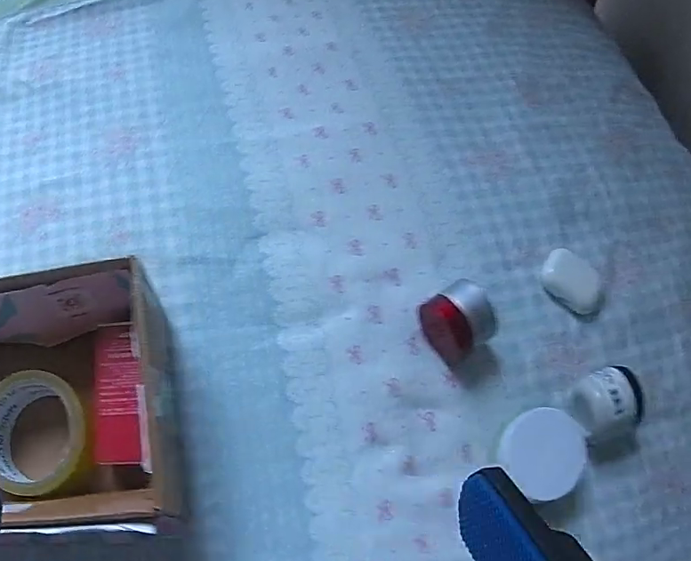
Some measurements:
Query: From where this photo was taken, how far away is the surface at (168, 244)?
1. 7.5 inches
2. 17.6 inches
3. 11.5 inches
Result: 2
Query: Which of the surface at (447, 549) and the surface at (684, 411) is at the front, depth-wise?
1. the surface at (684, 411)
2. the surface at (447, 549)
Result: 2
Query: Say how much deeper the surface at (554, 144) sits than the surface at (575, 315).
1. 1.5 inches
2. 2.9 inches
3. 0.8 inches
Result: 2
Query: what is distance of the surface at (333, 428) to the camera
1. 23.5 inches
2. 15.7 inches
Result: 2
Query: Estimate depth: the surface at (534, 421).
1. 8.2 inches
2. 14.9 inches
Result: 2
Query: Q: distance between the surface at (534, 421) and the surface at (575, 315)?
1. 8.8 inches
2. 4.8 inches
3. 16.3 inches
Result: 2
